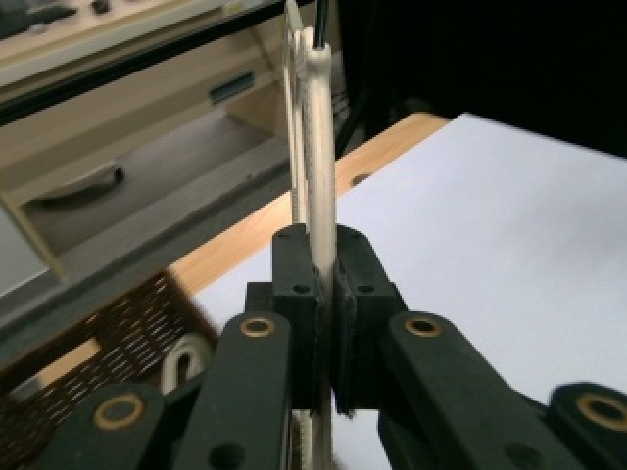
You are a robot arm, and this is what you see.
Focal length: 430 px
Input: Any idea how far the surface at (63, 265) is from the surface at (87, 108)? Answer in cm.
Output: 59.3 cm or so.
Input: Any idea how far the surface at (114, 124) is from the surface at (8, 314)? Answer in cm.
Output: 74.0 cm or so.
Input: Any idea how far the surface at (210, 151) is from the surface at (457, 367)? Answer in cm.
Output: 203.8 cm or so.
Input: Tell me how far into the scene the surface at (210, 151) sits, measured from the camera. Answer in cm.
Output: Estimated at 199.1 cm.
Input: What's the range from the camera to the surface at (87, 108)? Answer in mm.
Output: That's 1291 mm.
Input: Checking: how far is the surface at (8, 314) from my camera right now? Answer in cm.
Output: About 134.3 cm from the camera.
